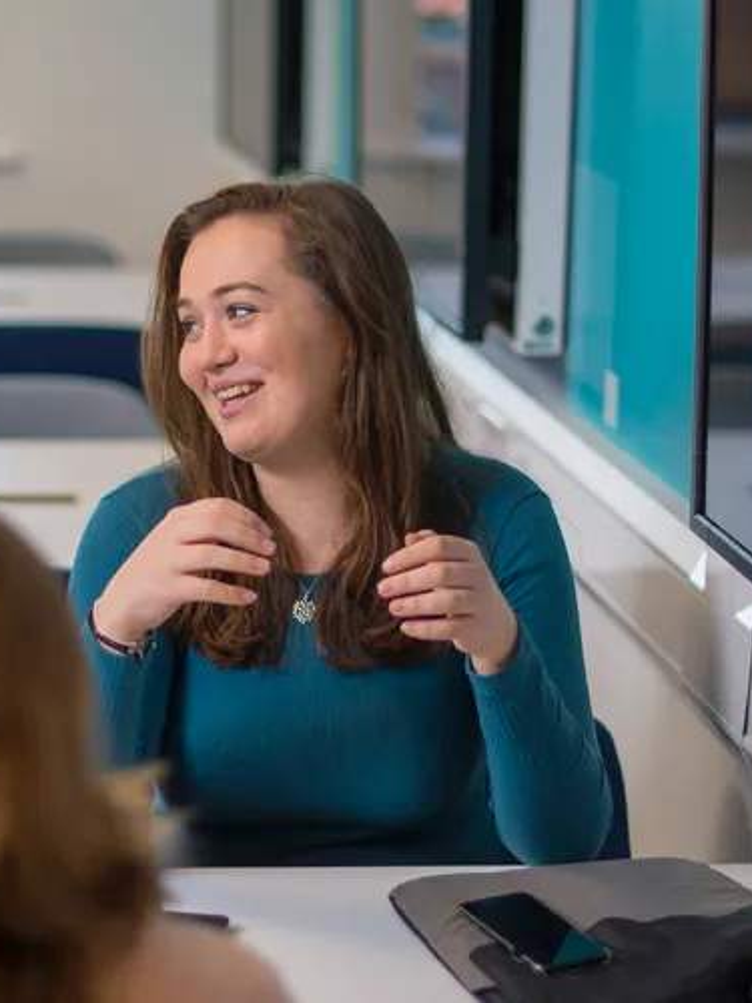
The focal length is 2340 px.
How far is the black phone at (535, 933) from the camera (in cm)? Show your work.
Edges: (461, 905), (610, 957)
Physical size across the line of sight: about 11.6 cm
Apparent size = sqrt((610 - 461)^2 + (957 - 905)^2) = 158 px
Distance = focal length * physical size / apparent size = 2340 * 11.6 / 158 = 171.8 cm
